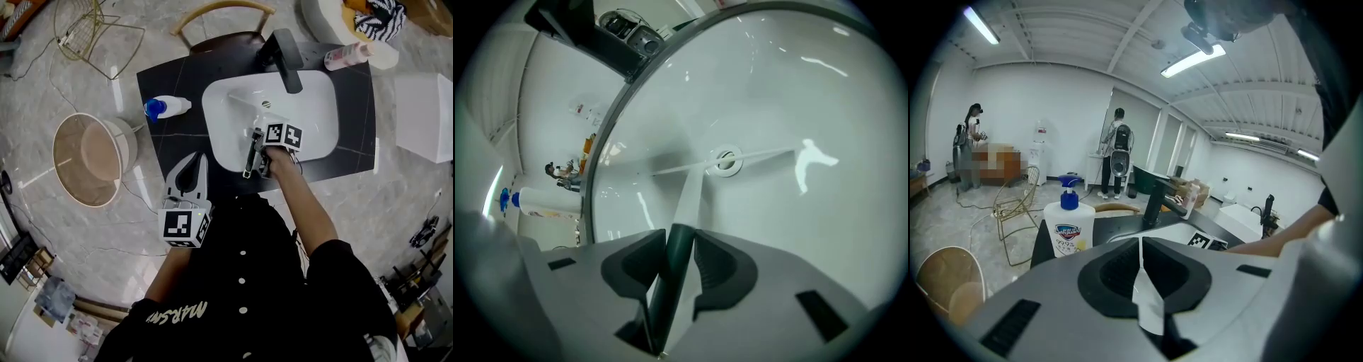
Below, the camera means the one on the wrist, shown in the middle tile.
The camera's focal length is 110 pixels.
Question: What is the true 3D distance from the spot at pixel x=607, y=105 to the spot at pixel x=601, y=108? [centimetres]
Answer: Looks like 15.1 cm.

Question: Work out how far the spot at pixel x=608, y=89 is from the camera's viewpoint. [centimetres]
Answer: Approximately 149.6 cm.

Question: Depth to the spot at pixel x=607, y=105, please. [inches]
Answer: That's 68.6 in.

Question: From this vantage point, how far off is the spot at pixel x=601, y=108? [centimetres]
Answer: Maybe 168.1 cm.

